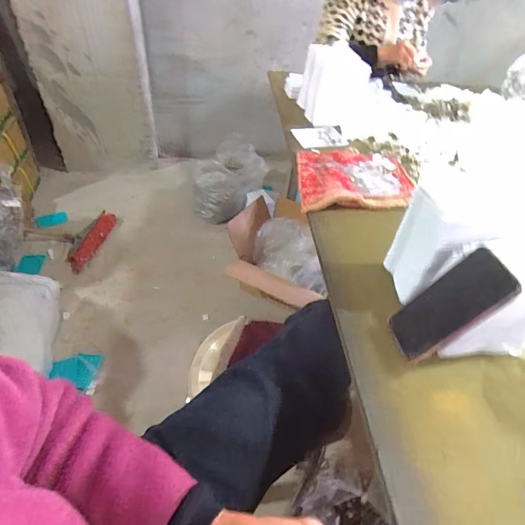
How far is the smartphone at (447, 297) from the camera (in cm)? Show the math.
Edge pixels: (399, 347), (505, 266)
True size across the view ≈ 17.4 cm
Size in the image = √((505 − 399)² + (347 − 266)²) = 133 px
Focal length ≈ 360 px
Depth = focal length × true size ÷ size in the image = 360 × 17.4 ÷ 133 = 47.1 cm
